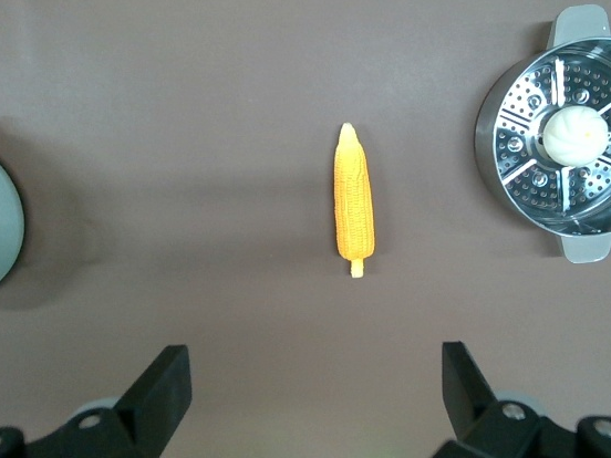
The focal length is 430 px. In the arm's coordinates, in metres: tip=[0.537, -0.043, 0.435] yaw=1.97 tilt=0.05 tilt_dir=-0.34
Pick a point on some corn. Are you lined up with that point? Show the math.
Corn: pixel (351, 181)
Going straight down, the gripper lands at: (344, 194)
Error right in the image ≈ 0.010 m
Error up in the image ≈ 0.016 m
Image right, in the arm's axes = (cos(yaw), sin(yaw)) = (cos(1.97), sin(1.97)) = (-0.389, 0.921)
Image up, in the arm's axes = (-sin(yaw), cos(yaw)) = (-0.921, -0.389)
Move = error right × image right + error up × image up = 0.010 × (-0.389, 0.921) + 0.016 × (-0.921, -0.389) = (-0.019, 0.003) m
Goal = tip + move = (0.537, -0.043) + (-0.019, 0.003) = (0.518, -0.040) m
Length of the move = √((-0.019)² + 0.003²) = 0.019 m
Lined up (within 0.02 m)? 0.019 < 0.02, so yes
